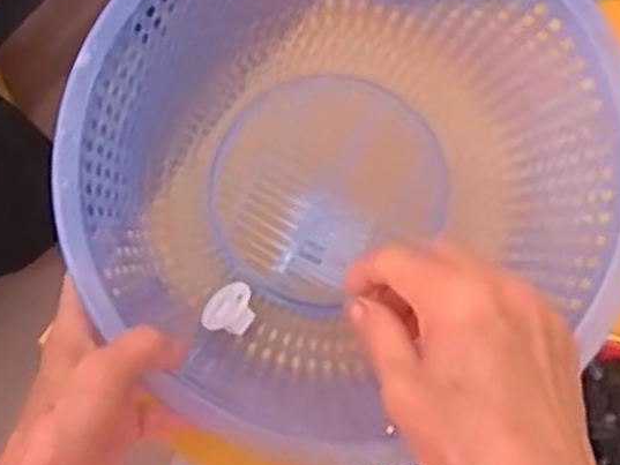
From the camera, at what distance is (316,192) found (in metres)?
0.542

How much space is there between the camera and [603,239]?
1.512ft

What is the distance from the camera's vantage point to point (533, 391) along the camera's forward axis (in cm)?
32.5

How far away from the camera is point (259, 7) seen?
51.8 cm

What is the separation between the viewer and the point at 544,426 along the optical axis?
32.1 cm

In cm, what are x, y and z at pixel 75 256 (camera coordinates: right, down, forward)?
(-11.4, 1.2, 42.4)

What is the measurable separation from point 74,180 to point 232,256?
0.129 m

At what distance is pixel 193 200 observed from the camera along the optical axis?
21.67 inches

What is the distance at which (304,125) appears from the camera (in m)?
0.539

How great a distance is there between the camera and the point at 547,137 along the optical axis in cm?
50.8

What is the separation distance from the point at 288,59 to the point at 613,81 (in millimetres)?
190

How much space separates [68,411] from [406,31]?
0.980ft

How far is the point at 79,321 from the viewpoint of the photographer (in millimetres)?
419

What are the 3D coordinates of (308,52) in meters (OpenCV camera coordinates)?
(-0.003, -0.110, 0.550)

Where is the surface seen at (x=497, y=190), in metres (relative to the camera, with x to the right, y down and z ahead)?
(0.104, -0.025, 0.540)

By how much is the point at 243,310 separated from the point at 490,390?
0.211 metres
